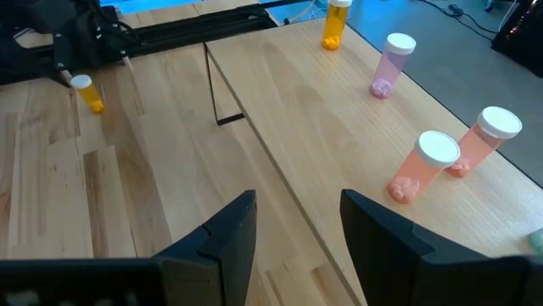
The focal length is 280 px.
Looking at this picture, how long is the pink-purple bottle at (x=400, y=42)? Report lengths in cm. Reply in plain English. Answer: It measures roughly 6.5 centimetres.
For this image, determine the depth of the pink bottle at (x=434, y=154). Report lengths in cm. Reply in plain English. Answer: It's 17.3 centimetres away.
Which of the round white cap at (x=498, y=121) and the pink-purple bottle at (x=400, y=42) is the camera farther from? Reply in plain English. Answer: The pink-purple bottle is the more distant one.
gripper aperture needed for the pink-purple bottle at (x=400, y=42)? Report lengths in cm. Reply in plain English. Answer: It measures about 2.2 centimetres.
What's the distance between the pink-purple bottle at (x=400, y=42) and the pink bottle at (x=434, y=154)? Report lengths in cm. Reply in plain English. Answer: The distance is about 13.0 centimetres.
